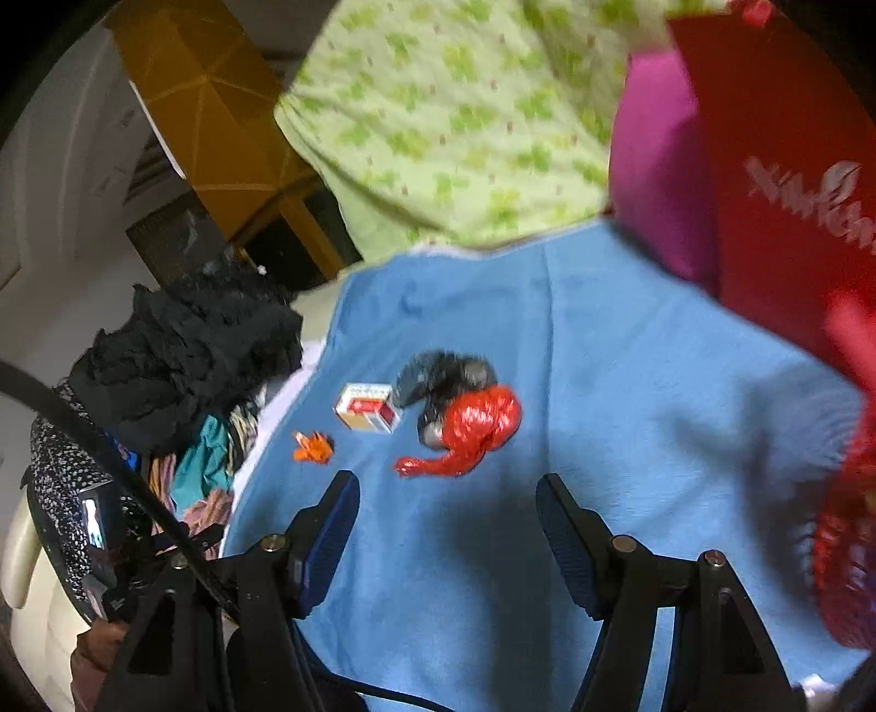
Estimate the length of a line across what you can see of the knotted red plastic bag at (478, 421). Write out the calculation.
Real size ≈ 11.3 cm
Endpoints: (427, 474), (511, 389)
Size in the image = √((511 - 427)² + (474 - 389)²) = 120 px
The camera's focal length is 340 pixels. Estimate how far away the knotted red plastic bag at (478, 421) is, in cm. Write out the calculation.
Distance from the camera = focal length × real size / size in the image = 340 × 11.3 / 120 = 32.0 cm
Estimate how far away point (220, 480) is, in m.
0.561
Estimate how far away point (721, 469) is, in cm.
18.5
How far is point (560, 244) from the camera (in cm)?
59.7
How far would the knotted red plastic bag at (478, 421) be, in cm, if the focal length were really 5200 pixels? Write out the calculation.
Distance from the camera = focal length × real size / size in the image = 5200 × 11.3 / 120 = 489.7 cm
